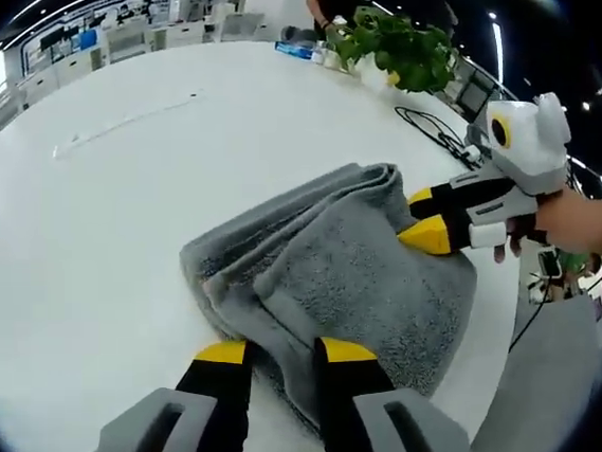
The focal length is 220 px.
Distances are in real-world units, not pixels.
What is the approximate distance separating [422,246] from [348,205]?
74 mm

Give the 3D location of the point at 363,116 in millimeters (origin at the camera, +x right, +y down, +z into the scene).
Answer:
(120, -210, 385)

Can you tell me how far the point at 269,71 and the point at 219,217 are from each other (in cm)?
45.0

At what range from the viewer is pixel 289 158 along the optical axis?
23.7 cm

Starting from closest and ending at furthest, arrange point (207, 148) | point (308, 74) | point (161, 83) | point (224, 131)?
point (207, 148) < point (224, 131) < point (161, 83) < point (308, 74)

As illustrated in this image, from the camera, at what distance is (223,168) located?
20.3cm

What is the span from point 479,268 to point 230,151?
0.347 m

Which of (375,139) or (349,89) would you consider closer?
(375,139)

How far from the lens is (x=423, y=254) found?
6.48 inches

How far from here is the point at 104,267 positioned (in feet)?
0.380

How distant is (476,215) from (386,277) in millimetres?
92

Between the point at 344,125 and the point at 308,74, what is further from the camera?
the point at 308,74

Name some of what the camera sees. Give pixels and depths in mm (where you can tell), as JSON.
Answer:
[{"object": "white bench", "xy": [101, 224]}, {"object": "potted plant", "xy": [402, 47]}, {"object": "bunched grey towel", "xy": [344, 267], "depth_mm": 136}]

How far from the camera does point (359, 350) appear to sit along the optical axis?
0.085 metres

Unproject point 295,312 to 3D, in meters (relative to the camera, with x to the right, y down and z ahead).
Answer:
(-0.003, 0.046, 0.113)

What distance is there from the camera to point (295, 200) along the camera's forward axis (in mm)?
153

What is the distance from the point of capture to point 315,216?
0.147 meters

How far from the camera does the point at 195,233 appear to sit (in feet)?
0.510
